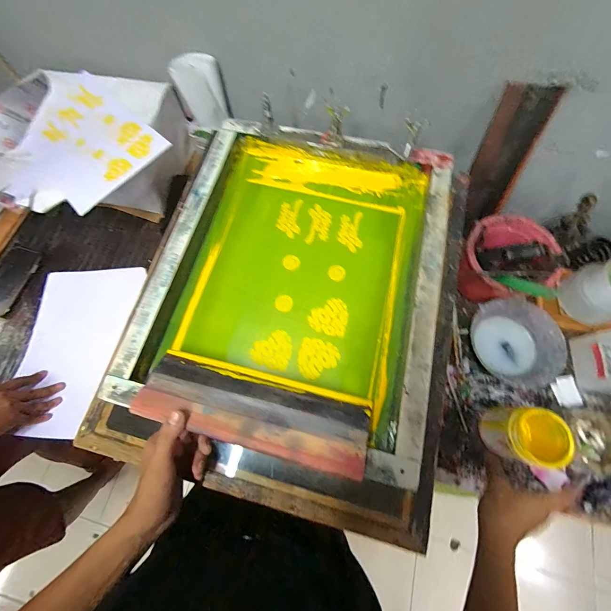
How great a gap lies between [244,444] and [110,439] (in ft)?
0.764

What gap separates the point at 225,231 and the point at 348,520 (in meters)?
0.457

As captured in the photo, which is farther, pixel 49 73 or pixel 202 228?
pixel 49 73

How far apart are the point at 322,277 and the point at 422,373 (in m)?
0.200

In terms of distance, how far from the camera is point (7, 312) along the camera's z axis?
65.2cm

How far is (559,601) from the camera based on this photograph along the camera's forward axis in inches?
43.00

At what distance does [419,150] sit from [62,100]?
0.782 metres

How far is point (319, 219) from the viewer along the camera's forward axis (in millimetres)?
520

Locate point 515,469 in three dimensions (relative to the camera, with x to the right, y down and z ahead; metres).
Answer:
(0.362, 0.282, 0.545)

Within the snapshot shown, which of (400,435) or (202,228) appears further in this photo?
(202,228)

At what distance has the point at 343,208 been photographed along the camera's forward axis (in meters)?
0.527

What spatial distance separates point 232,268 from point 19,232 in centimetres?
62.2

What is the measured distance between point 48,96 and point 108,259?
377 mm

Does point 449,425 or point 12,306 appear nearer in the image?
point 449,425

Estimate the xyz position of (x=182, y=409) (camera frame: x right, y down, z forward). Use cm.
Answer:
(-14.5, 12.2, 35.8)

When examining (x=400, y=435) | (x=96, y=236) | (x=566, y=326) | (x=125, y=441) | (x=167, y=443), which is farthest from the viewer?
(x=96, y=236)

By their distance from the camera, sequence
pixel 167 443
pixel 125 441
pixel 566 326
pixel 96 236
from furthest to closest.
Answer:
pixel 96 236 → pixel 566 326 → pixel 125 441 → pixel 167 443

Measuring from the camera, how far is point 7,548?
0.620m

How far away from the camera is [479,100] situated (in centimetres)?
59.8

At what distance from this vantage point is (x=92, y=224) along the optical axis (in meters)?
0.715

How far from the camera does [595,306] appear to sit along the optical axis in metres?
0.531

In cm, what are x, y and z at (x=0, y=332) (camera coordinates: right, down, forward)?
(-66.8, 5.8, 65.0)

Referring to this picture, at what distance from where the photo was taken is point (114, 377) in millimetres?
392
